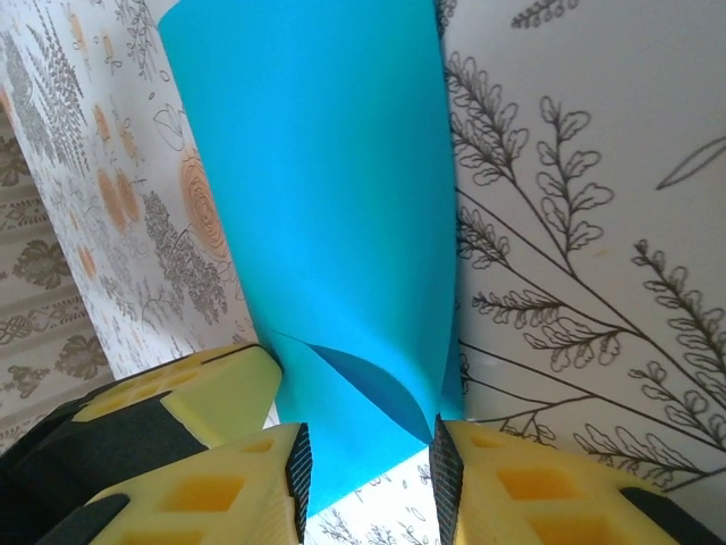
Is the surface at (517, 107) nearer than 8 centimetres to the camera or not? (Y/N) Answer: Y.
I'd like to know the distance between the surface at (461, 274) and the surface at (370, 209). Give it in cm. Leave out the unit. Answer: 2.4
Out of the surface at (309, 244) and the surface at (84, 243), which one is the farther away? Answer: surface at (84, 243)
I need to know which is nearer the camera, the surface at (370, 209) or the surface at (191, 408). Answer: surface at (370, 209)
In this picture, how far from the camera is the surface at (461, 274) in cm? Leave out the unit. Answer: 8.6
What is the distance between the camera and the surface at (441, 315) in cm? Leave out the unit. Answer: 9.1
